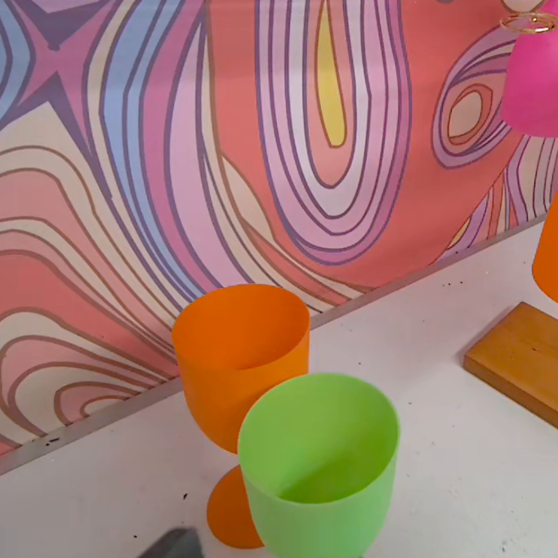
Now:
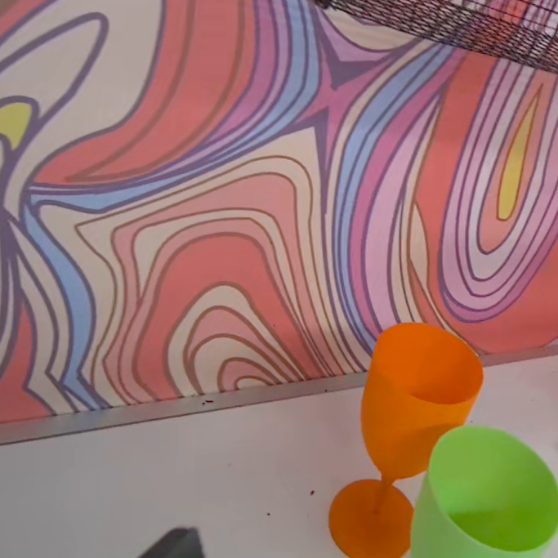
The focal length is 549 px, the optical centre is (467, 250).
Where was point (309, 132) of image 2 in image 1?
[45, 109]
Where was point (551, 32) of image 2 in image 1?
out of view
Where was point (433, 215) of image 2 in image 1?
[250, 162]
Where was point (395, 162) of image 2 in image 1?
[177, 115]
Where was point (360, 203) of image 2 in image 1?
[152, 173]
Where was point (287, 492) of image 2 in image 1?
[156, 505]
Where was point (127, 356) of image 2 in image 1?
out of view
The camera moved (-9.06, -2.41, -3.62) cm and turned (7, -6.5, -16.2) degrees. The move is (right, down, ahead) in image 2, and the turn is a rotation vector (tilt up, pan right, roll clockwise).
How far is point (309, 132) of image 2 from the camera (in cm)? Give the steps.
Same point in image 1: (45, 109)
Lens distortion: small, but non-square pixels can throw off triangulation
Depth ≈ 47.9 cm
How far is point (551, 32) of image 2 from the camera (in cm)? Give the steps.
Same point in image 1: out of view, so can't triangulate
Depth ≈ 55.7 cm
